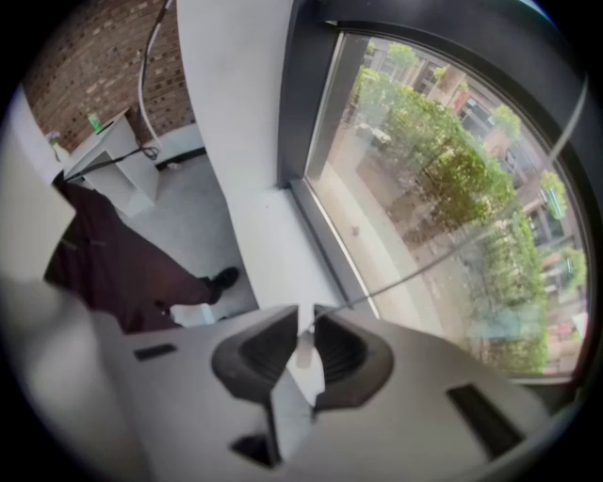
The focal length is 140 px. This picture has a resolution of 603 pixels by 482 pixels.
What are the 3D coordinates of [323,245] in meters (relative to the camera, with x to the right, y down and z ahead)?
(0.074, 0.033, 0.528)

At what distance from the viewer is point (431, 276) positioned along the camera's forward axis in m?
0.345

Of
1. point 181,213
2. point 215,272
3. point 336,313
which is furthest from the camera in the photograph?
point 181,213

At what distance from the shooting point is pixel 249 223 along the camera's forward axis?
0.571 m

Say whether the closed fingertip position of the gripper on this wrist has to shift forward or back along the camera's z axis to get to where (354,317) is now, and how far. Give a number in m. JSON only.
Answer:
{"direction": "back", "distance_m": 0.022}

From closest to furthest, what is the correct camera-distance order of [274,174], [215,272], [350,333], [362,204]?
[350,333], [274,174], [362,204], [215,272]

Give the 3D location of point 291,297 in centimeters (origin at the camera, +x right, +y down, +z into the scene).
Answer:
(-4.4, 21.7, 48.0)

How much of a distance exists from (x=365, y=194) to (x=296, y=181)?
34.2 cm

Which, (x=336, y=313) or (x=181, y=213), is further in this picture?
(x=181, y=213)

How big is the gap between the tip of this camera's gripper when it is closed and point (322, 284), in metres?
0.434

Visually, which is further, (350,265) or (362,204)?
(362,204)

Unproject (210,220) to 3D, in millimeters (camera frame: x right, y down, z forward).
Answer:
(-709, -119, 957)

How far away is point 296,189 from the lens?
0.616 meters

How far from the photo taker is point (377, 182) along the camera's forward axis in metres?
0.579

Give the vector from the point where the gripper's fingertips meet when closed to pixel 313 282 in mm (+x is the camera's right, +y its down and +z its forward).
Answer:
(42, 121, 406)

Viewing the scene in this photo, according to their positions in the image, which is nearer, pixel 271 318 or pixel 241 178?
pixel 271 318

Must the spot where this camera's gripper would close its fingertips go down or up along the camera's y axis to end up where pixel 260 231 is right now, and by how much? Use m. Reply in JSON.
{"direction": "up", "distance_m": 0.075}

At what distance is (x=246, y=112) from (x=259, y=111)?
4.0cm

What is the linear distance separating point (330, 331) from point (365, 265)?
1.678ft

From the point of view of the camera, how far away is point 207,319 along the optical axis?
0.715m

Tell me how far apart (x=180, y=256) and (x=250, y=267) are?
0.759 m

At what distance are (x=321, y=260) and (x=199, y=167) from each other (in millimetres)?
1482

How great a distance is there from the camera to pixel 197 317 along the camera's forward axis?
2.314ft

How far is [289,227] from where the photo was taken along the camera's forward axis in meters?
0.590

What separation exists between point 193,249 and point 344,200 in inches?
41.13

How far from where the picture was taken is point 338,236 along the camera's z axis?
550 mm

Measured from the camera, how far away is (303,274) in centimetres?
52.0
